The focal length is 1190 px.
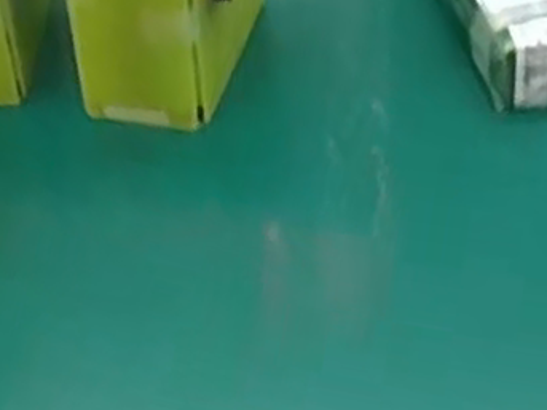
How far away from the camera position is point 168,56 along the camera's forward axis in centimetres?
63.1

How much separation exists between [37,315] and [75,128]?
13.8 centimetres

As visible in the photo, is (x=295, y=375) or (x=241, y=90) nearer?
(x=295, y=375)

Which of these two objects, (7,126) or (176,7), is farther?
(7,126)

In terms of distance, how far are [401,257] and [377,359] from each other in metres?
0.06

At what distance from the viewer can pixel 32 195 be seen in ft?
2.07

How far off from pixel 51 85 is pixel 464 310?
0.30 m

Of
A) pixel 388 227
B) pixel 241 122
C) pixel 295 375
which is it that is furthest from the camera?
pixel 241 122

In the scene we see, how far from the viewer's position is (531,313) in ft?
1.75

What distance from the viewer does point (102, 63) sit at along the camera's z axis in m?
0.64

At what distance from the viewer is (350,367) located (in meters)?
0.53

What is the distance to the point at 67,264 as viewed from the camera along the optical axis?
0.59m

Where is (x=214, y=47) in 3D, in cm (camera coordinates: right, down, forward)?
(-3.2, -8.7, 64.9)

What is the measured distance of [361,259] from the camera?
22.48 inches

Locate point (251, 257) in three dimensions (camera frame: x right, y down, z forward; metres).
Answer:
(-0.011, 0.026, 0.580)

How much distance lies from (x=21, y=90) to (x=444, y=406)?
0.32 meters

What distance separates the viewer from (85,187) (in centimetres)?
63.4

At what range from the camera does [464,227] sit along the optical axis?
576 mm

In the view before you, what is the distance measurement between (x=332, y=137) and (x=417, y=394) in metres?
0.18

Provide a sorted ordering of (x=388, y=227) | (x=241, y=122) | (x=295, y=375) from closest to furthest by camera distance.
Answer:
(x=295, y=375), (x=388, y=227), (x=241, y=122)

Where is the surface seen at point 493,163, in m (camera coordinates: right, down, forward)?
(0.112, -0.021, 0.613)

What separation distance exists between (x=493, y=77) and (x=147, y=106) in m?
0.19

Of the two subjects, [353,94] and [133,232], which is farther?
[353,94]
